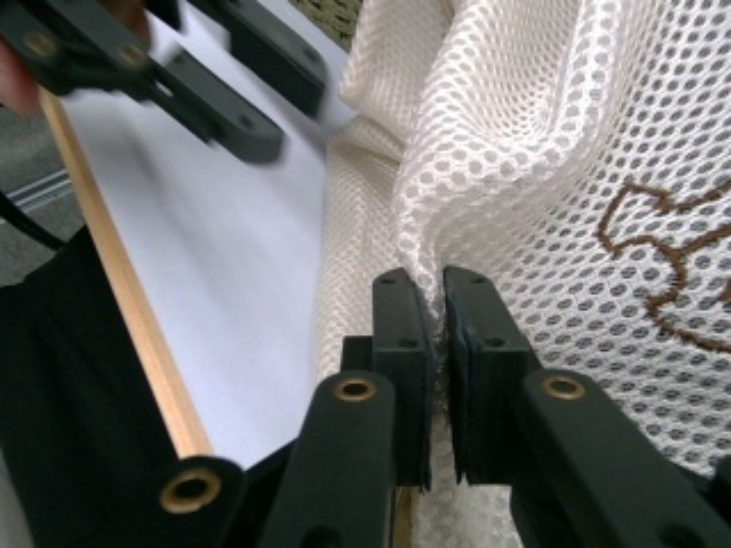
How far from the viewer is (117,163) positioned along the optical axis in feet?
0.910

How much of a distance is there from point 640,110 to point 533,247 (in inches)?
1.91

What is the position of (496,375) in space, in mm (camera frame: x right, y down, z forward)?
(20, 15, 73)

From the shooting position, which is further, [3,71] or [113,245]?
[113,245]

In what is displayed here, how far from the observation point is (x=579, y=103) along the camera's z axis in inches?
4.62

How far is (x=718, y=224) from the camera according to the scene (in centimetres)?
10.8

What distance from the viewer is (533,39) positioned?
13.6cm

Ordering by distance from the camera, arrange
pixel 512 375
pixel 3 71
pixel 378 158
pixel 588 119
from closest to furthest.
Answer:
pixel 512 375 → pixel 588 119 → pixel 3 71 → pixel 378 158

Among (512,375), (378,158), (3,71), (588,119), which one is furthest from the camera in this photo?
(378,158)

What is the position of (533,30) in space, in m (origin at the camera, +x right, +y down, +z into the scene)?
(0.048, -0.069, 0.138)

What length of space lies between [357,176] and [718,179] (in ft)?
0.510

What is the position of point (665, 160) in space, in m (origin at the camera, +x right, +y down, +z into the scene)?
(0.077, -0.029, 0.124)

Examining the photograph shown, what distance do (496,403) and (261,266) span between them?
176 mm

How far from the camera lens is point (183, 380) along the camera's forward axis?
21.1cm

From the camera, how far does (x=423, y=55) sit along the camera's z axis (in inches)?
8.46

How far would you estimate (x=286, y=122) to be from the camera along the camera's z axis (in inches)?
11.12

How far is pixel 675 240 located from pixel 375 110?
0.145 meters

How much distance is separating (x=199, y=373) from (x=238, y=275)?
48 mm

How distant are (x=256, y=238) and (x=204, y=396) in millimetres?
78

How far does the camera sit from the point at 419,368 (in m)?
0.074

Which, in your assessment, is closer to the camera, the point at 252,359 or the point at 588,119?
the point at 588,119

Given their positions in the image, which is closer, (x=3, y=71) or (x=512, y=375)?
(x=512, y=375)

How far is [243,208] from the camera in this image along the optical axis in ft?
0.831
